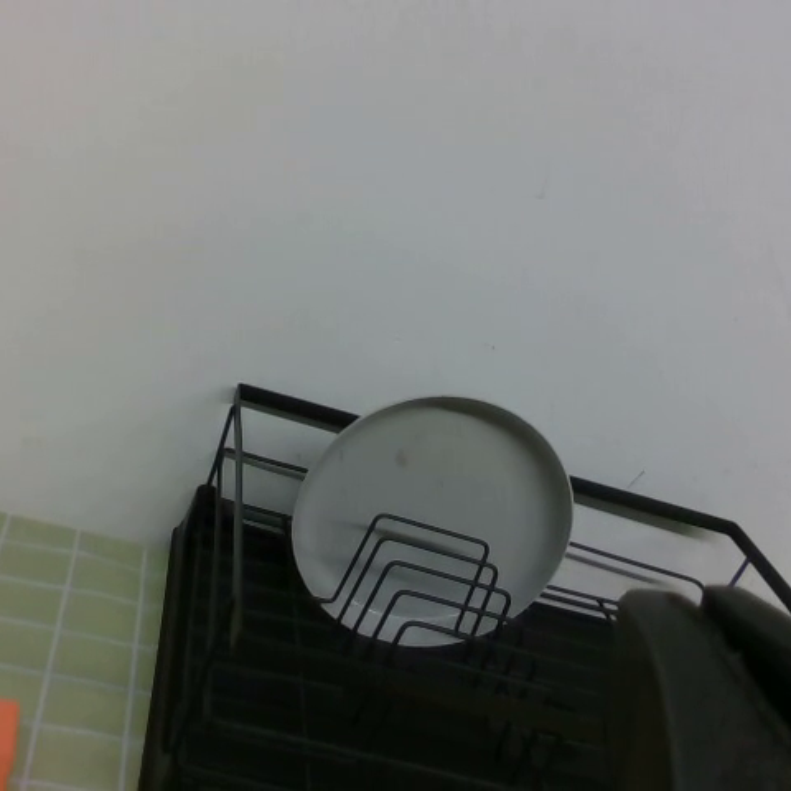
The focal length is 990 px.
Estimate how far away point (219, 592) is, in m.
0.641
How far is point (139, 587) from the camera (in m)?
0.705
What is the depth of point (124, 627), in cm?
65.9
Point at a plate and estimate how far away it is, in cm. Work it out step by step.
Position in the image: (462, 468)
Edge pixels: (296, 558), (569, 483)
Size in the image = √((569 - 296)² + (558 - 483)²) = 283 px
Real size ≈ 19.3 cm
Distance = focal length × real size / size in the image = 990 × 19.3 / 283 = 67.5 cm
